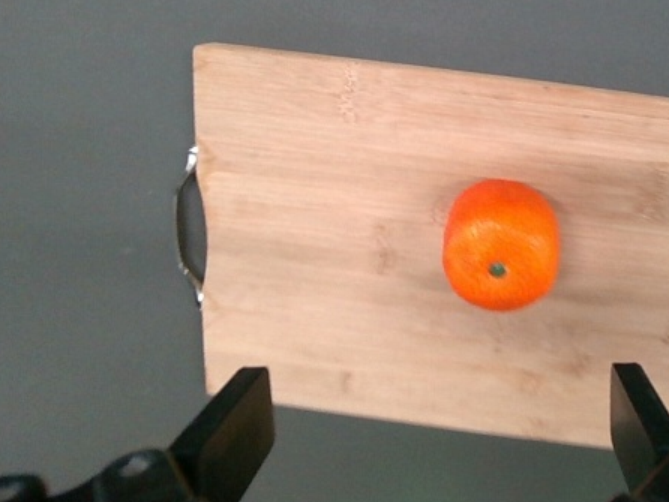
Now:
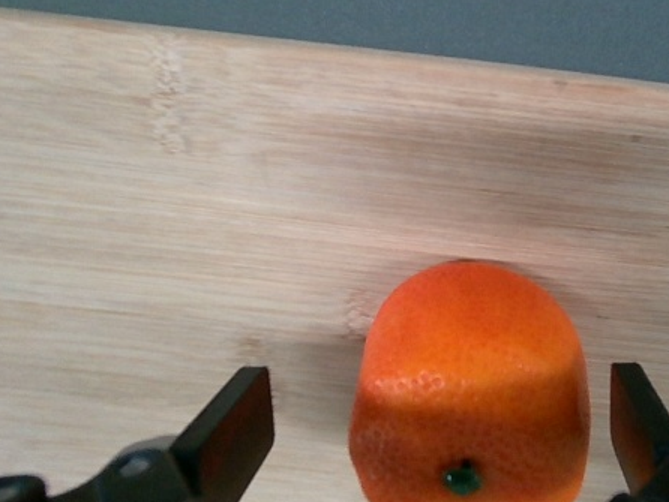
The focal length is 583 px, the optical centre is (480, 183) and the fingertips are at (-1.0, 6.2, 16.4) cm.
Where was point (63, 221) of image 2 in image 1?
[287, 158]
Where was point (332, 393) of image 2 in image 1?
[421, 257]
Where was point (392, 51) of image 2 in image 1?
[463, 71]
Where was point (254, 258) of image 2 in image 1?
[385, 179]
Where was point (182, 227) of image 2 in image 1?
[349, 161]
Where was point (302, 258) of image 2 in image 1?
[411, 179]
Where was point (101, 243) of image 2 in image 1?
[305, 170]
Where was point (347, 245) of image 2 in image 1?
[435, 171]
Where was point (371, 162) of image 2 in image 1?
[450, 127]
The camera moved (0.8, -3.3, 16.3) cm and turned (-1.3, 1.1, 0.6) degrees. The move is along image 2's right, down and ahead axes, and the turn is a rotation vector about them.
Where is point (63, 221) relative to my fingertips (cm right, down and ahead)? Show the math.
Same point in image 1: (287, 158)
Lens distortion: small
With the camera's turn undone = (287, 158) rotated by (1.3, -1.1, -0.6) degrees = (274, 147)
Shift in x = 274 - 63 = 211 px
Pixels from centre = 274 - 480 = -206 px
Depth = (focal length * move right - pixels from centre * move ahead) / shift = (583 * 0.8 - (-206) * 16.3) / 211 = (466.4 - (-3357.8)) / 211 = 3824.2 / 211 = 18.1 cm
Right of the camera: about -13.1 cm
Down from the camera: about 1.2 cm
From the fingertips = (right, down, depth) - fingertips = (-13.1, 1.2, 18.1) - (-1.0, 6.2, 16.4) = (-12.1, -5.0, 1.7) cm
Between the fingers? no
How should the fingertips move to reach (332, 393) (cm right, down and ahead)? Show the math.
Same point in image 1: (421, 257)
Lens distortion: small
With the camera's turn undone = (421, 257) rotated by (1.3, -1.1, -0.6) degrees = (411, 244)
Shift in y = 244 - 393 = -149 px
Pixels from centre = 244 - 183 = 61 px
Depth = (focal length * move down - pixels from centre * move ahead) / shift = (583 * (-3.3) - 61 * 16.3) / (-149) = (-1923.9 - 994.3) / (-149) = -2918.2 / (-149) = 19.6 cm
Right of the camera = (x - centre x) * depth / focal length = (332 - 480) * 19.6 / 583 = -5.0 cm
Down from the camera = (y - centre y) * depth / focal length = (393 - 183) * 19.6 / 583 = 7.1 cm
From the fingertips = (right, down, depth) - fingertips = (-5.0, 7.1, 19.6) - (-1.0, 6.2, 16.4) = (-4.0, 0.9, 3.2) cm
Between the fingers? no
